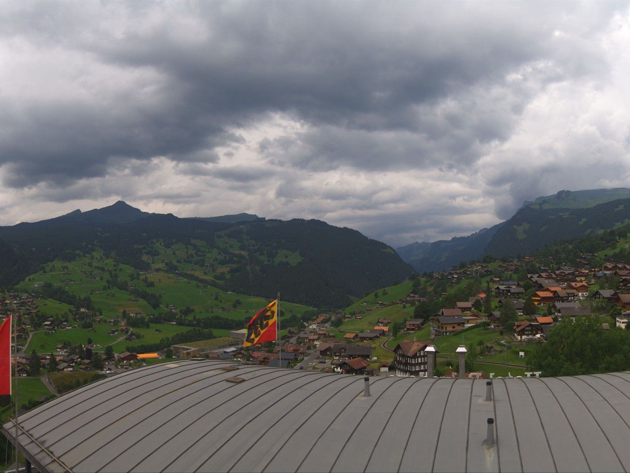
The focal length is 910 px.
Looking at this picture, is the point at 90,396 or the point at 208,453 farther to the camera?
the point at 90,396

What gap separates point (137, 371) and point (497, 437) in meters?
12.8

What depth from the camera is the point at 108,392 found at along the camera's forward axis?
97.7 feet

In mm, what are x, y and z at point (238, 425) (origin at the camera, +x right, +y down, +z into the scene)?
(-2403, 5207, 25646)

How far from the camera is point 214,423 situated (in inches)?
1016

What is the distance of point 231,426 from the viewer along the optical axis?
25602 mm

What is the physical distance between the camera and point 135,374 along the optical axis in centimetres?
3217

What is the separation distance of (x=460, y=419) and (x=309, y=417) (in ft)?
12.4

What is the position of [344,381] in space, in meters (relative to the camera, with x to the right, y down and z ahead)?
(0.40, 4.60, 30.42)

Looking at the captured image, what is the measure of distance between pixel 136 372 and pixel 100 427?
6506 millimetres

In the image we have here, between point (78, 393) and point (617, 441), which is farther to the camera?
point (78, 393)

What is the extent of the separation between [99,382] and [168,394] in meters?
3.80

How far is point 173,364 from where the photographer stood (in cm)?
3312

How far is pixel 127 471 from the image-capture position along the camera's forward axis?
2309 cm

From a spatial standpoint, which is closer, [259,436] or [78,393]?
[259,436]

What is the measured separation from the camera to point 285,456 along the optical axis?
23581mm

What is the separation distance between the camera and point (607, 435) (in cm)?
2587

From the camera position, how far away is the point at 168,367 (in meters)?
32.6

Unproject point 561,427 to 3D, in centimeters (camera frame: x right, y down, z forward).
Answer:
(553, 482, 2600)

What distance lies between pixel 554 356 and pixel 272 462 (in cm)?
5132

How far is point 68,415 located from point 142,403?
2368 mm
